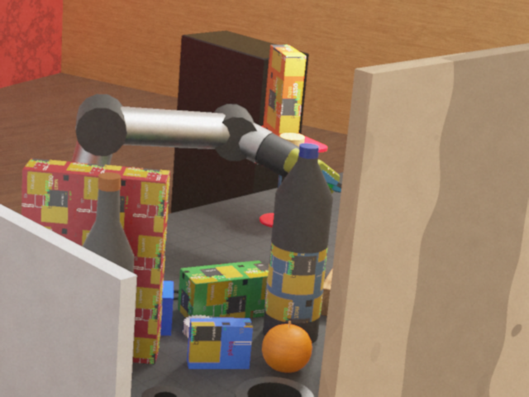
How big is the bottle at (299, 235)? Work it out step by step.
Real span ≈ 28.0 cm
Endpoints: (290, 323), (309, 143)
Span in pixels = √((309 − 290)² + (323 − 143)²) = 181 px
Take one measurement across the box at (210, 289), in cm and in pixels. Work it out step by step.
Real span ≈ 14.0 cm
Endpoints: (178, 289), (265, 289)
Span in pixels = 265 − 178 = 87 px
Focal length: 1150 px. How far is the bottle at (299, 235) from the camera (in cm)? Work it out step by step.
Distance = focal length × real span ÷ span in pixels = 1150 × 28.0 ÷ 181 = 177.9 cm
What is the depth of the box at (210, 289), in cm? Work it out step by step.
Distance = focal length × real span ÷ span in pixels = 1150 × 14.0 ÷ 87 = 185.1 cm
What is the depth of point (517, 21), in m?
5.01
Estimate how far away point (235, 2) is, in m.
5.64
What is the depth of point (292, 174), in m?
1.71
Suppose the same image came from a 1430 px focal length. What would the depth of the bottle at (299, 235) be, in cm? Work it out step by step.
Distance = focal length × real span ÷ span in pixels = 1430 × 28.0 ÷ 181 = 221.2 cm
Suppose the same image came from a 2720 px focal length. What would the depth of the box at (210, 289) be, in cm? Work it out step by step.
Distance = focal length × real span ÷ span in pixels = 2720 × 14.0 ÷ 87 = 437.7 cm
